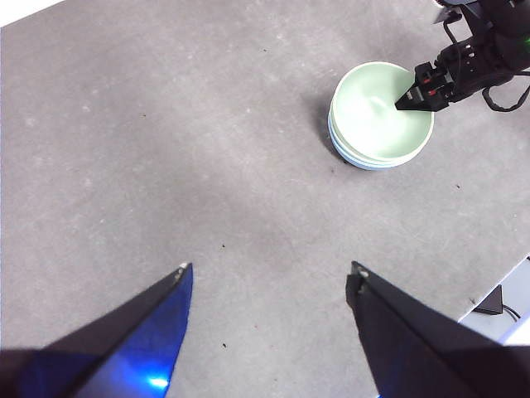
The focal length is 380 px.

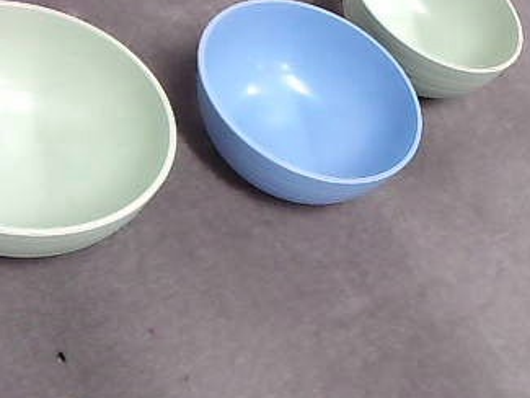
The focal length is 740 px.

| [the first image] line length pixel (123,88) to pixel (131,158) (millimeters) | 125 |
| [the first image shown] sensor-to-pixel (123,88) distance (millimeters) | 596 |
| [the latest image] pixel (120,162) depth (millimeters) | 400 |
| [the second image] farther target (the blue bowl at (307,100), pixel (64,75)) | blue bowl at (307,100) |
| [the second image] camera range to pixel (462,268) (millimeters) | 464 |
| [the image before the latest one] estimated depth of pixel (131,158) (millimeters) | 551 |
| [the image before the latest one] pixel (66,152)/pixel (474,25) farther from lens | pixel (66,152) |
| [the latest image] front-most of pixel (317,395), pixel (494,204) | pixel (317,395) |
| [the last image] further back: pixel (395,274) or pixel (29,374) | pixel (395,274) |
